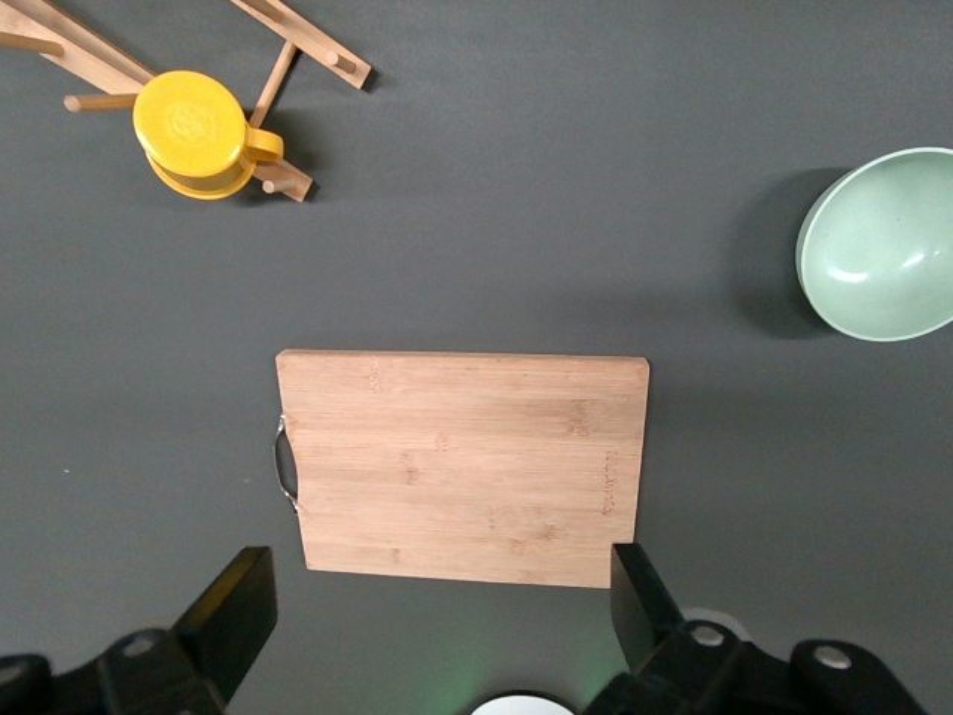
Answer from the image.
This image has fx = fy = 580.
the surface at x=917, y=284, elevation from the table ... 26 mm.
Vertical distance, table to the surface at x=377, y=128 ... 0 mm.
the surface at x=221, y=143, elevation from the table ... 99 mm.
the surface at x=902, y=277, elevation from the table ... 19 mm.
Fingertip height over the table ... 350 mm.
